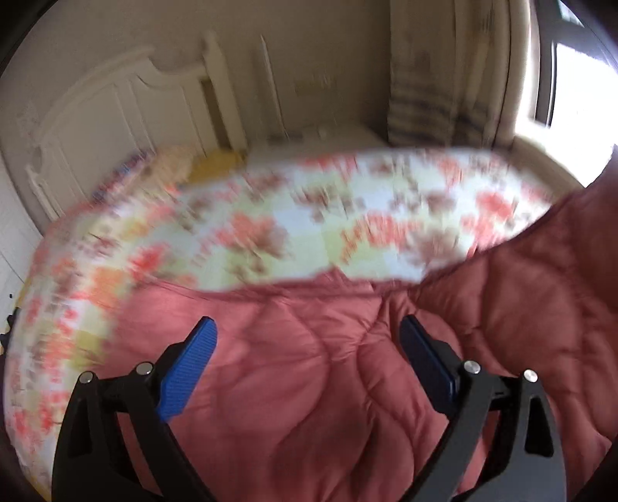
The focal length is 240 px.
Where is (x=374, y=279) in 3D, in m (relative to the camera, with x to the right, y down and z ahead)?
(0.065, 0.023, 0.226)

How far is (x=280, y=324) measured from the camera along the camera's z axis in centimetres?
18.2

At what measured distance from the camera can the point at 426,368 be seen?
3.02 inches

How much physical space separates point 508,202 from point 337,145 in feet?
2.17

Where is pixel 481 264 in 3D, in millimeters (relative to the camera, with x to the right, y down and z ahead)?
(173, 8, 191)

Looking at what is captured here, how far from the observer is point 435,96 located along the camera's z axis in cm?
56.7

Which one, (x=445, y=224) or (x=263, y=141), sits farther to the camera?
(x=263, y=141)

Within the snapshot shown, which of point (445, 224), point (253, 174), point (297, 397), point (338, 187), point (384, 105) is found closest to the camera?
point (297, 397)

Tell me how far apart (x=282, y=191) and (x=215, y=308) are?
0.22 metres

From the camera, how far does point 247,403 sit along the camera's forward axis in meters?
0.14

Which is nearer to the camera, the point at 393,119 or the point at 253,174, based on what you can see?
the point at 253,174

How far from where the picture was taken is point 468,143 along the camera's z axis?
507 millimetres

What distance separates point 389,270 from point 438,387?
0.17 metres

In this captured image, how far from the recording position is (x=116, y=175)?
0.67 m

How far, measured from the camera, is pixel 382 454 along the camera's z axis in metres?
0.10

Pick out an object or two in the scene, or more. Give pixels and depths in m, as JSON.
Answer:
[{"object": "bed", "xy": [270, 216], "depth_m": 0.316}]

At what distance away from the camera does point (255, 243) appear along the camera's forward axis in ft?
0.93

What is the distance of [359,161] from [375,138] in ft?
1.85
